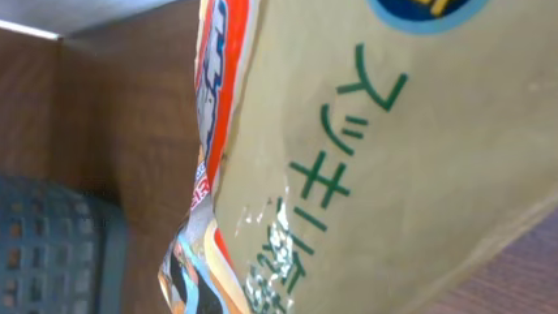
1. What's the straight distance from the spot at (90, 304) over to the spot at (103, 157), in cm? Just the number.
20.6
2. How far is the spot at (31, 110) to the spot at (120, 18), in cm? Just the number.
34.4
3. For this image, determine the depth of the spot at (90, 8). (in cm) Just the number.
59.7
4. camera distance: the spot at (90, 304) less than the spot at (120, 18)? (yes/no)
yes
